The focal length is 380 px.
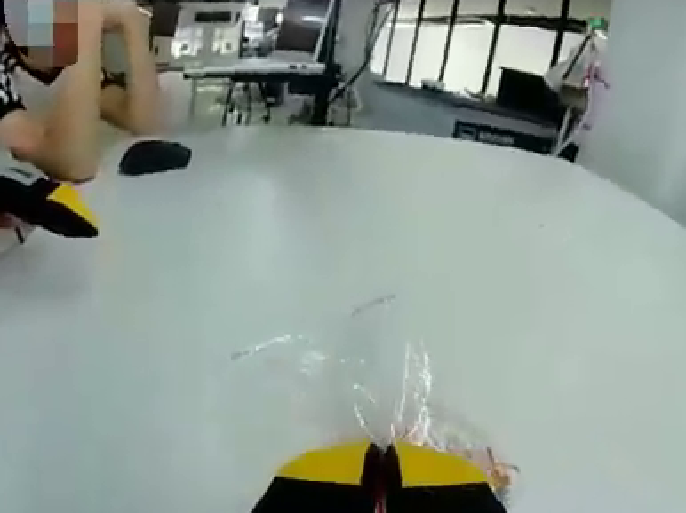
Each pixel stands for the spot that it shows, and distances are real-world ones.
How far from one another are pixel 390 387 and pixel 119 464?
0.141 m

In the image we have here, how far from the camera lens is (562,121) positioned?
2281mm

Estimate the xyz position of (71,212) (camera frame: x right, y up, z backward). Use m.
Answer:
(-0.192, 0.033, -0.212)

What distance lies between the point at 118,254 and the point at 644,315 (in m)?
0.479

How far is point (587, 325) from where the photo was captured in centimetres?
25.0

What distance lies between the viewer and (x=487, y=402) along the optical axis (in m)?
0.182

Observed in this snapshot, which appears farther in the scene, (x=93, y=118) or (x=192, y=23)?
(x=192, y=23)

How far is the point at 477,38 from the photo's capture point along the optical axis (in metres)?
3.849

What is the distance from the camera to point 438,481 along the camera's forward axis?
0.078m

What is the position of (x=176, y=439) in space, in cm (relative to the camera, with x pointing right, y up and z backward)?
(-7.7, -8.2, -14.4)

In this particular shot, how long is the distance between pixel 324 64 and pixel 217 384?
65.9cm

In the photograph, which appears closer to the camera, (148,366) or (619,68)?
(148,366)

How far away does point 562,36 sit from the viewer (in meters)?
2.761

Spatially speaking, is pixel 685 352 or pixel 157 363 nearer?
pixel 157 363

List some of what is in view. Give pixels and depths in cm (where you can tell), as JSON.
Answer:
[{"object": "person", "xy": [64, 94]}, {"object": "white round table", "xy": [633, 343], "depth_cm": 23.2}]

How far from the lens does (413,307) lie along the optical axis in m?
0.253

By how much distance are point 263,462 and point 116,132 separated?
737mm

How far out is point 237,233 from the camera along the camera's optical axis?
321 mm
